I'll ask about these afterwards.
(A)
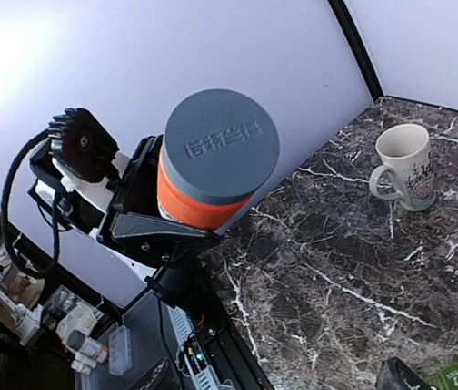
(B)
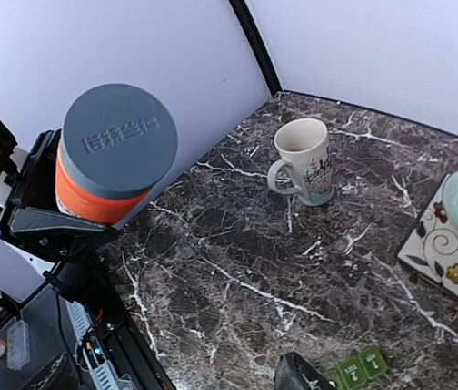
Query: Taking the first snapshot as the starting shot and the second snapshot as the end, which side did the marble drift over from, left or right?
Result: Right
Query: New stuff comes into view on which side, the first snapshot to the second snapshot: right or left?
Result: Right
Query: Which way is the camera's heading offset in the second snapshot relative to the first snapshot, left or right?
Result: Right
